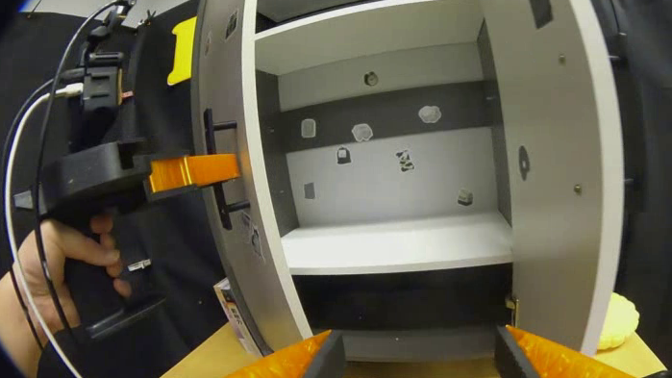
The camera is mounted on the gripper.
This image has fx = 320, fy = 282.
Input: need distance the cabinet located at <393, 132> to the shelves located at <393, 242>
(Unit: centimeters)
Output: approx. 27.9 cm
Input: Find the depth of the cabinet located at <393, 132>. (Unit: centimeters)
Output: approx. 66.3 cm
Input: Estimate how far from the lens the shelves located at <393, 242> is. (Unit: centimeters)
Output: approx. 55.2 cm
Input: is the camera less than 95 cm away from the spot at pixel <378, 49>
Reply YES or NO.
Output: YES
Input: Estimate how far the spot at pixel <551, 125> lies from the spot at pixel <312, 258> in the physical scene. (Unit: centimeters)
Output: approx. 45.6 cm
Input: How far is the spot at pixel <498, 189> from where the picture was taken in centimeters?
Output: approx. 58.2 cm
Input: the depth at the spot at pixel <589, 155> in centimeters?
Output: approx. 12.8 cm
